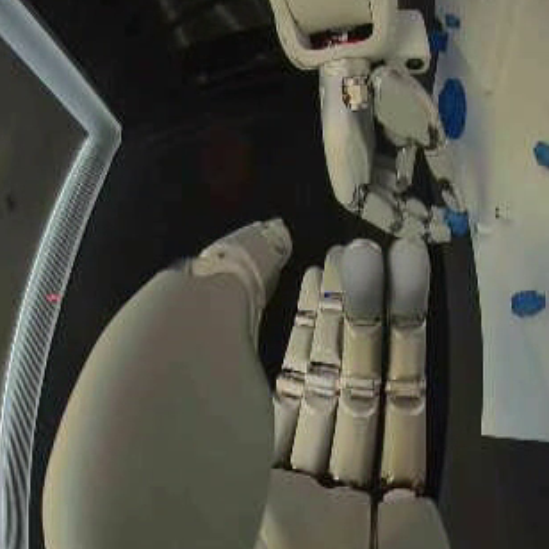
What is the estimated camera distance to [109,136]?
1.343 meters

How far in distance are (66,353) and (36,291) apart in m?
0.323

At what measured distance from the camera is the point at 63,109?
0.983 metres

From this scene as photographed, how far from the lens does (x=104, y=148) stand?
1.295 meters

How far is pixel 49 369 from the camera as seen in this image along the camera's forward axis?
770 mm

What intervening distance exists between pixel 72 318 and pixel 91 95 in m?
1.219

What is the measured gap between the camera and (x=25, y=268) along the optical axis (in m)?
0.770

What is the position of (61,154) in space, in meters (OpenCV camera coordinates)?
(-1.180, -0.623, 0.997)

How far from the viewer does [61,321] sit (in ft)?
2.834

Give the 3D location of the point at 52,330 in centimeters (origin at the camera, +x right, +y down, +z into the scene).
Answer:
(-108.4, 17.7, 84.4)

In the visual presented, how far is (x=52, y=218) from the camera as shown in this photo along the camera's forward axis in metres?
0.923

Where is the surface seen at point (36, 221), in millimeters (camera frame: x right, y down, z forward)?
(-1182, -280, 842)

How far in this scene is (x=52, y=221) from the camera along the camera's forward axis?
91.7 centimetres

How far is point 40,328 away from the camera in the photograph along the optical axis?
782mm
